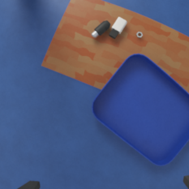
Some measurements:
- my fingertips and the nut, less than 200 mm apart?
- No.
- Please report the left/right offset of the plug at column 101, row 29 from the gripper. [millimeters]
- 5 mm left.
